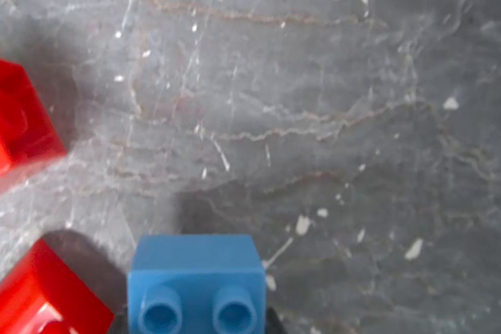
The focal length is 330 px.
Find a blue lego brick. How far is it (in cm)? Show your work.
Pixel: (198, 277)
Edges: (128, 332), (264, 332)
Span in pixels = 264 − 128 = 136 px
Actual span ≈ 3.0 cm
Distance from the camera = focal length × actual span ÷ span in pixels = 330 × 3.0 ÷ 136 = 7.3 cm
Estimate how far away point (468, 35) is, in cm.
10.6
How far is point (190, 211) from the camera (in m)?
0.110
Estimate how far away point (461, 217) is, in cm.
10.8
